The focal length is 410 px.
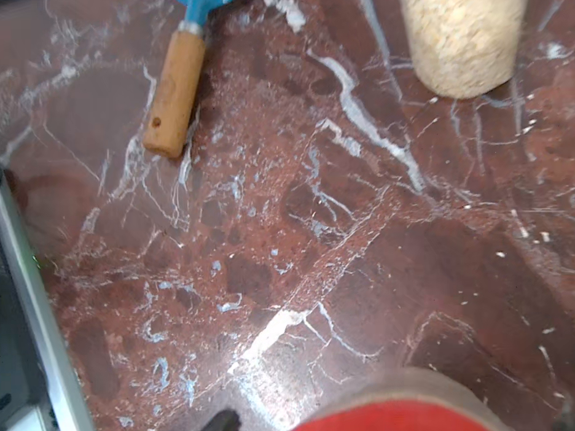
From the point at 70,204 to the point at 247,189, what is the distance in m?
0.13

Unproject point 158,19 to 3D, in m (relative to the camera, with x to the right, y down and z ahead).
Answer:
(-0.095, -0.144, 0.353)

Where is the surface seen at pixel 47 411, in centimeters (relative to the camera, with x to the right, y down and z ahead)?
(-13.9, 11.0, 30.2)

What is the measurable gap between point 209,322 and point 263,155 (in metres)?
0.10

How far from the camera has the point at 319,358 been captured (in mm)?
235

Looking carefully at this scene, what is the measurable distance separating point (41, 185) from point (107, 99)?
0.07 meters

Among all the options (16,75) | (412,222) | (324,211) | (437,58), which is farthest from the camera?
(16,75)

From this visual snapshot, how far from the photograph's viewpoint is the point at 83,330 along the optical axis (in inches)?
11.93

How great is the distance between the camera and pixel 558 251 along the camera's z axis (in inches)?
7.62

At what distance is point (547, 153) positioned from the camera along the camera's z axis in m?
0.21

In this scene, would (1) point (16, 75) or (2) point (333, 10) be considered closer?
(2) point (333, 10)

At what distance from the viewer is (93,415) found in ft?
0.93

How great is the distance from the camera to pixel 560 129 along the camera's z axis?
20.7 centimetres

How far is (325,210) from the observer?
0.26 metres

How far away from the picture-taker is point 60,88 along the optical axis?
37.3cm

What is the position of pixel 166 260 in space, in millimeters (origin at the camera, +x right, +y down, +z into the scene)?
(-72, 26, 292)

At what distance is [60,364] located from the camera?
0.30 m

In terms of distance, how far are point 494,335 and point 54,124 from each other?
1.128ft

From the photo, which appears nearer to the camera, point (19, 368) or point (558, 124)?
point (558, 124)

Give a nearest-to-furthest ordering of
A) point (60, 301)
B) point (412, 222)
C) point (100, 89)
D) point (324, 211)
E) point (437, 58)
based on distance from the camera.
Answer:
point (437, 58) < point (412, 222) < point (324, 211) < point (60, 301) < point (100, 89)

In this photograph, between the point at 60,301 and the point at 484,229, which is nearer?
the point at 484,229

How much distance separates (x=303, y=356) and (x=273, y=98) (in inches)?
6.21

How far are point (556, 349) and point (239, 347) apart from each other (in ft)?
0.57
